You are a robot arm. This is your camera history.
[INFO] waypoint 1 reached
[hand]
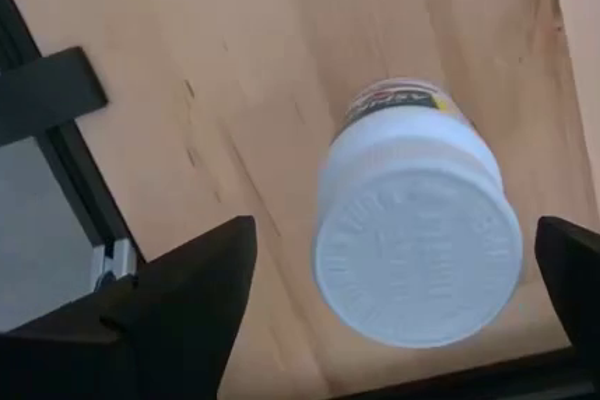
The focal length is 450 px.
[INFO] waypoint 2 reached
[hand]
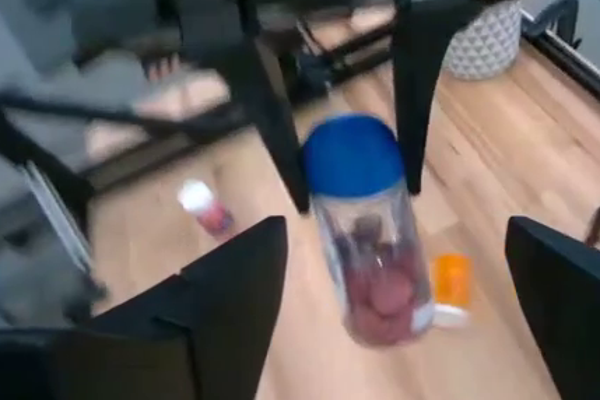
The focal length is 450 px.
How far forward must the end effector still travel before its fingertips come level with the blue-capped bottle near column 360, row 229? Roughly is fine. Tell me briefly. Around 5 centimetres to go.
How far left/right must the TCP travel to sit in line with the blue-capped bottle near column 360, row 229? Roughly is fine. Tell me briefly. Close to 1 centimetre left.
